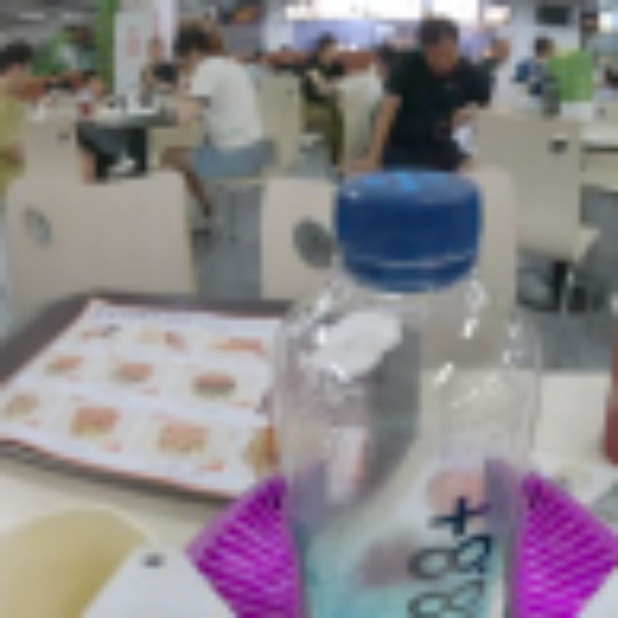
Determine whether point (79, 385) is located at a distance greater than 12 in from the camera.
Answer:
yes
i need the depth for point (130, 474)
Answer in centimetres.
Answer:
roughly 37.5 cm
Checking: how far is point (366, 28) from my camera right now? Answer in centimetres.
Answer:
roughly 717.8 cm
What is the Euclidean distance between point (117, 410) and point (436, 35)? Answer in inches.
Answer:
roughly 90.1 in
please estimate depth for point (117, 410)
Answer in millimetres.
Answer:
roughly 454 mm
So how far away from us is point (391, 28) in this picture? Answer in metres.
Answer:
roughly 7.148 m
